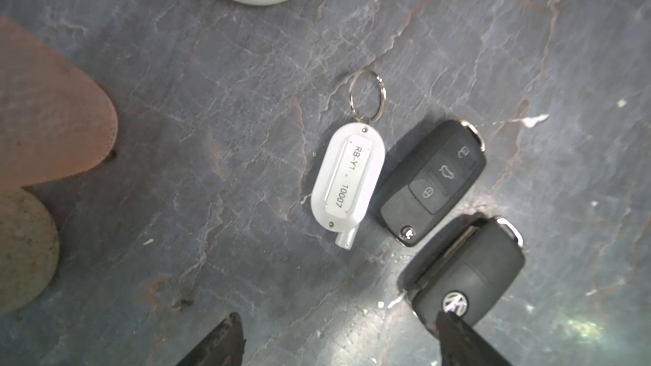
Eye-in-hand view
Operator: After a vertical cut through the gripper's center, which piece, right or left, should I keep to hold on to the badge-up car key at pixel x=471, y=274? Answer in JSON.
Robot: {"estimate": "right"}
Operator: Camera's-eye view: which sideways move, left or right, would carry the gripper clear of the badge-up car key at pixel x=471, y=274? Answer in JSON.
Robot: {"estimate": "left"}
